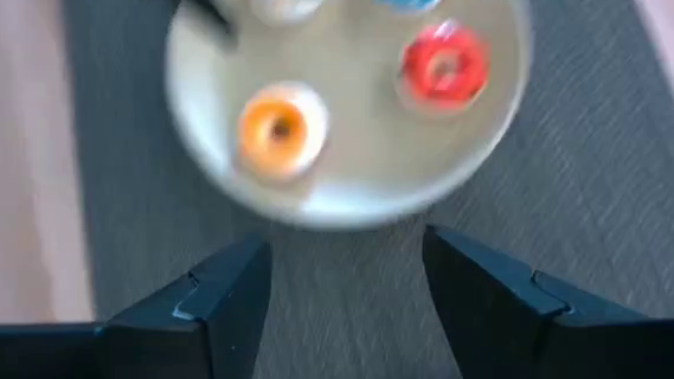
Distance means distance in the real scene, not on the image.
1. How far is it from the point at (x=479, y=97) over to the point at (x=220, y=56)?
Measured point to point, the point at (x=479, y=97) and the point at (x=220, y=56) are 15.0 cm apart.
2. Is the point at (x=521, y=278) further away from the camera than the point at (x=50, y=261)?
no
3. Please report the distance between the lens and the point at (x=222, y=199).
Measured from the camera, the point at (x=222, y=199) is 22.6 cm away.
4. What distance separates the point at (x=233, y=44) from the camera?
The point at (x=233, y=44) appears at a camera distance of 23.0 cm.
